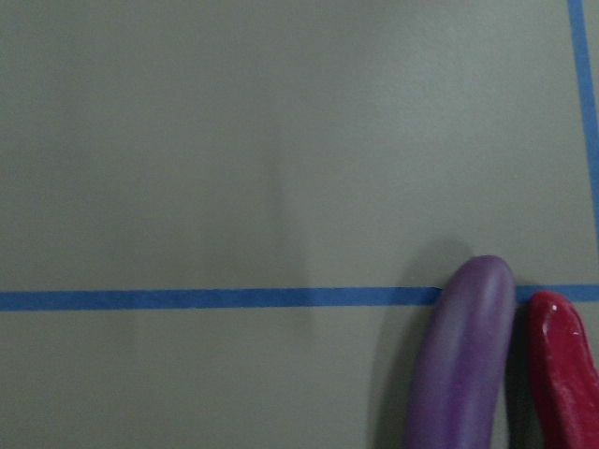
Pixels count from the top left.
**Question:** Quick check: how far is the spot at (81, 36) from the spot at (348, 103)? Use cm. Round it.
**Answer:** They're about 16 cm apart.

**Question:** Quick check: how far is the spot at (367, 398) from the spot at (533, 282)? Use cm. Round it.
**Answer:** They're about 11 cm apart.

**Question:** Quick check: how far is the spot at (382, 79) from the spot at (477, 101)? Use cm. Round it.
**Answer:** They're about 6 cm apart.

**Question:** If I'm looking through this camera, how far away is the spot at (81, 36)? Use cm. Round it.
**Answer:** Estimated at 25 cm.

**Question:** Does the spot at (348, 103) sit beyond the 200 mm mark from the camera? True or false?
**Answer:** true

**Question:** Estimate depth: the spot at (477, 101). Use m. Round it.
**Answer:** 0.26 m.

